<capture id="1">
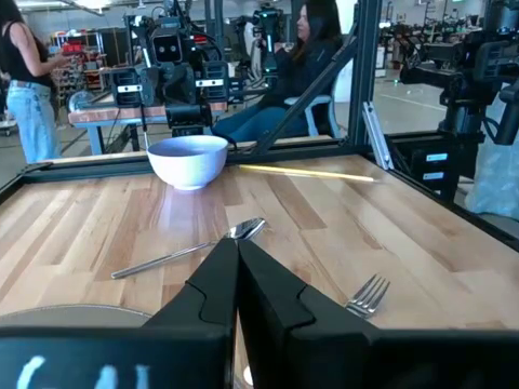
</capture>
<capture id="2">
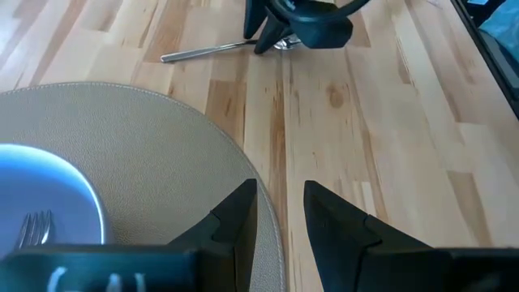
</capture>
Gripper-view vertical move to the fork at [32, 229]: down
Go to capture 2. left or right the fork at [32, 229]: left
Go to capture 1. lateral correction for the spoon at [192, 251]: left
